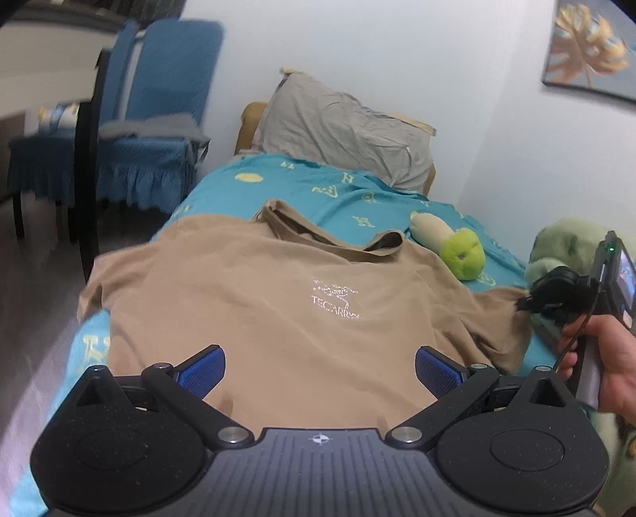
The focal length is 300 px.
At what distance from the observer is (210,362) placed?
11.6 cm

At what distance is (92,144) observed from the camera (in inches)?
19.29

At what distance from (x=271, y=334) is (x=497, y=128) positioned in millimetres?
1467

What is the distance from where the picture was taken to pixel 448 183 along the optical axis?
1324 mm

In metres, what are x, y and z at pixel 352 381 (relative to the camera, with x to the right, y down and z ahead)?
(0.026, 0.086, 0.234)

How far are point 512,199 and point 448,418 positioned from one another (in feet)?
4.290

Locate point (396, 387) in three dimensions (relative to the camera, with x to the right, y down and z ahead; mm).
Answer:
(64, 94, 235)

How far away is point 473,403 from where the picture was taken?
71 millimetres

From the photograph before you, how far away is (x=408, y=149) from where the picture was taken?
1037 mm

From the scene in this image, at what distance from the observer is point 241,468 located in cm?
4.8

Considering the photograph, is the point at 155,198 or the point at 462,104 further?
the point at 462,104

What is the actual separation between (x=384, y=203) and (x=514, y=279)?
43.4 cm

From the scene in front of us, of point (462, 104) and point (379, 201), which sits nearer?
point (379, 201)

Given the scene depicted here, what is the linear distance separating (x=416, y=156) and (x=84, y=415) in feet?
3.967

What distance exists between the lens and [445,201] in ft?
4.520

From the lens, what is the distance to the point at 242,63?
0.959 m
